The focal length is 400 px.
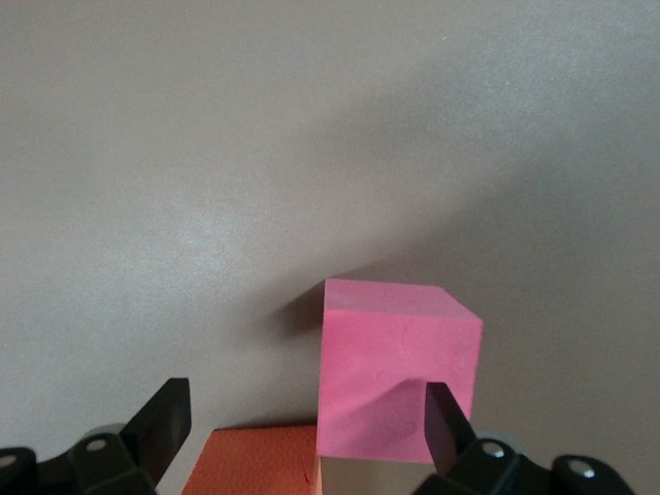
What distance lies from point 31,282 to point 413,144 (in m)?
0.210

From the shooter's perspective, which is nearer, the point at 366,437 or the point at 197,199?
the point at 366,437

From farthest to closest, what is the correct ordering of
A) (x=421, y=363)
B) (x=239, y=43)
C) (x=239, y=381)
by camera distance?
1. (x=239, y=381)
2. (x=239, y=43)
3. (x=421, y=363)

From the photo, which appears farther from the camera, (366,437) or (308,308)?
(308,308)

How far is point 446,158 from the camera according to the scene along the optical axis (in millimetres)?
199

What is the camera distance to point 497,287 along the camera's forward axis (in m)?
0.208

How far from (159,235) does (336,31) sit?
5.28 inches

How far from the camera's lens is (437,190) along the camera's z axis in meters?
0.201

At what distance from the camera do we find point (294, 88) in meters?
0.194

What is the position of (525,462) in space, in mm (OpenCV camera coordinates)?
(50, 55, 104)

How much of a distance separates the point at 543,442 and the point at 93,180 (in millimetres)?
279

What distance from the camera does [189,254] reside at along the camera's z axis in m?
0.206

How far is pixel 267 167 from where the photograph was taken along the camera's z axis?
0.656 feet

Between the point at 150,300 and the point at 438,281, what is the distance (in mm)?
152

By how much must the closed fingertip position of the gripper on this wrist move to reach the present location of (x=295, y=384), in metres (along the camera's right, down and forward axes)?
(-0.010, 0.010, 0.052)

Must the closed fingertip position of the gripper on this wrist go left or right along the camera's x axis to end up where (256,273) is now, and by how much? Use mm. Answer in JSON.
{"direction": "left", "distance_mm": 30}

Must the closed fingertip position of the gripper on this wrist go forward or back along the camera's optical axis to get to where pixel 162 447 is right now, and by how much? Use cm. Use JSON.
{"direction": "back", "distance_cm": 3.7}

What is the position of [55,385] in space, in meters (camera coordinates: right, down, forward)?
(-0.152, 0.073, 0.217)

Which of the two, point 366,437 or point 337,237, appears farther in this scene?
point 337,237

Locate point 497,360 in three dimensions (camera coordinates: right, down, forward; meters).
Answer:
(0.088, 0.058, 0.214)

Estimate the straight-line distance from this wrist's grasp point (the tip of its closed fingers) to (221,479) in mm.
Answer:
62

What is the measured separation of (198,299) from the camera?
21.0cm

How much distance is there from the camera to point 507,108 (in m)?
0.196

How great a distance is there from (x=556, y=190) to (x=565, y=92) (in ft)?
0.156

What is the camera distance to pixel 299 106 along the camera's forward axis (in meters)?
0.196

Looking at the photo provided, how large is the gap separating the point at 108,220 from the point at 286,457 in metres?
0.149

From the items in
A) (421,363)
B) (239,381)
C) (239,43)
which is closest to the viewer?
(421,363)
